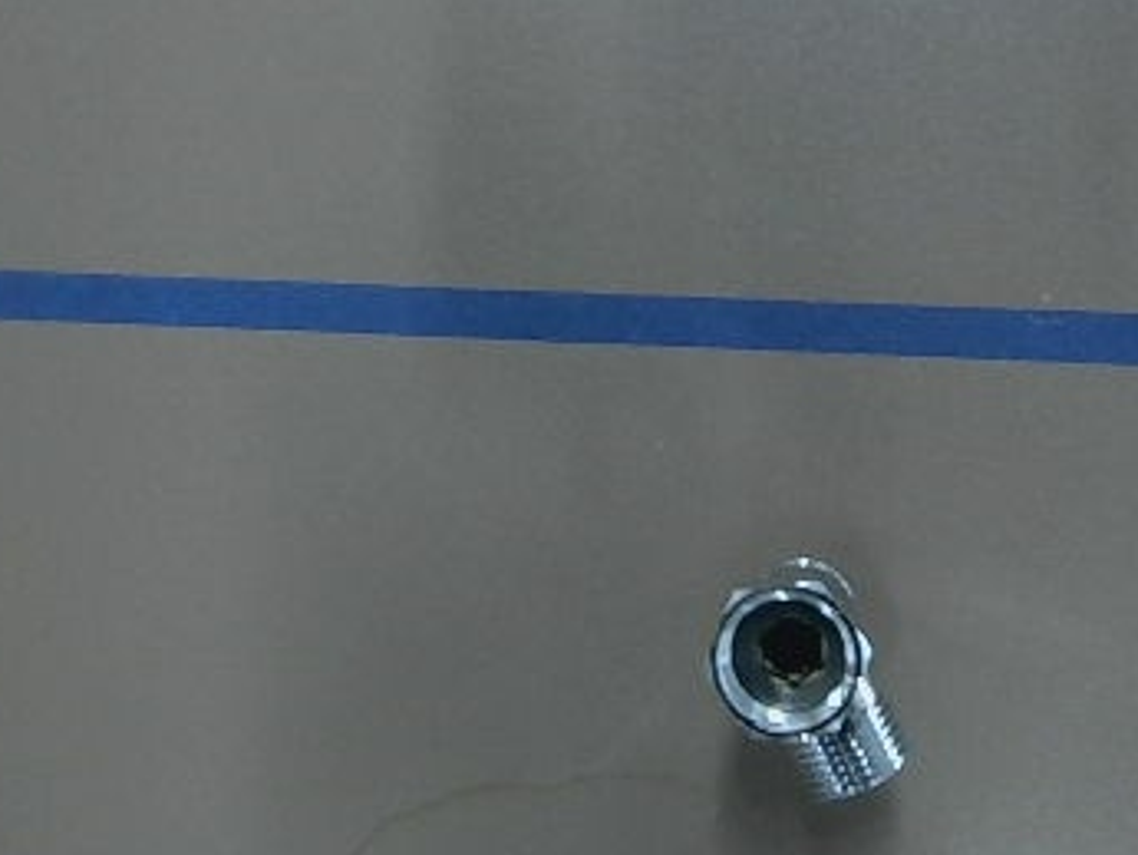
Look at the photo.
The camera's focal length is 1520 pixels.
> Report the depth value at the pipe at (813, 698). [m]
0.246 metres
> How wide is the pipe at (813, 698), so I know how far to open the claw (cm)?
2.4 centimetres
